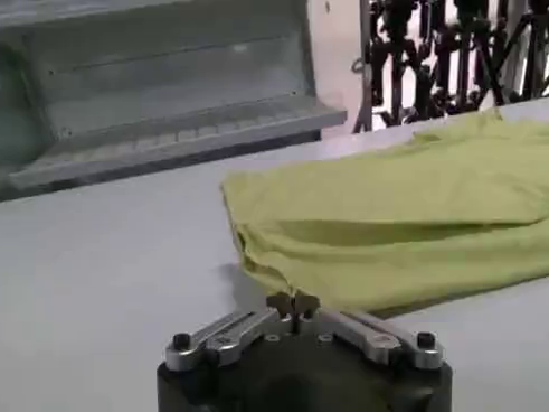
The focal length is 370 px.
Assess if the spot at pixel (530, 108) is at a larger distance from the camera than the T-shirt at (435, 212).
yes
